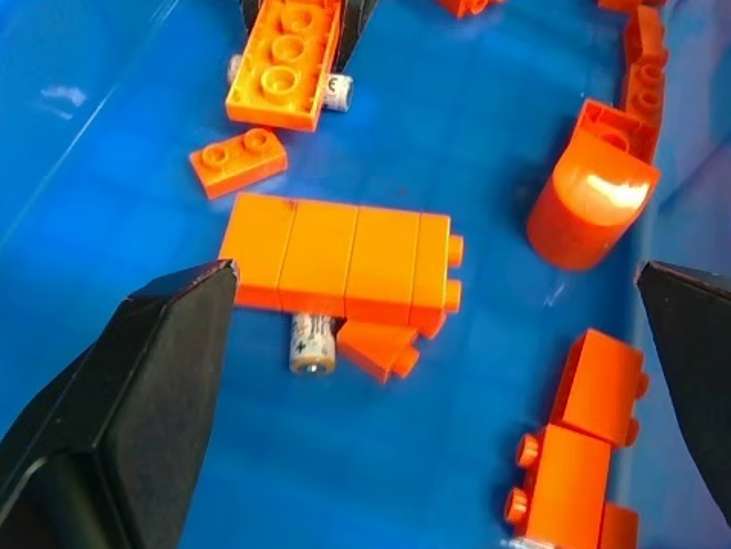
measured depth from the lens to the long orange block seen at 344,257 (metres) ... 0.168
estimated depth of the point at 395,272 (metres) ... 0.166
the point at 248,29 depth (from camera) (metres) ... 0.216
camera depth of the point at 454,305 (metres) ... 0.166
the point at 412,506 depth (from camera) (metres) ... 0.165
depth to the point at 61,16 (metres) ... 0.191
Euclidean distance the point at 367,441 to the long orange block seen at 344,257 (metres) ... 0.052
